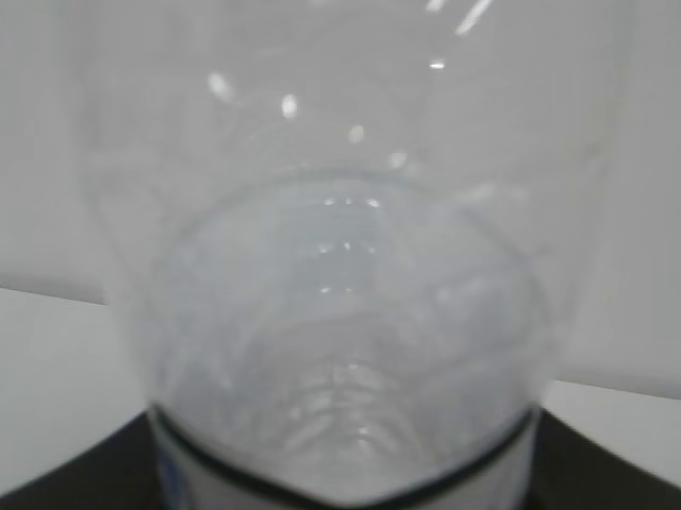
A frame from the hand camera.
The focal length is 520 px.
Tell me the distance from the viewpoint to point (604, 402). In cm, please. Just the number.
33.1
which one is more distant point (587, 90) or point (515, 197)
point (515, 197)
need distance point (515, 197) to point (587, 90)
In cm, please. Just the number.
6.9
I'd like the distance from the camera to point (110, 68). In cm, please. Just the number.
31.0
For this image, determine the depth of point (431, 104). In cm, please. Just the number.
29.4
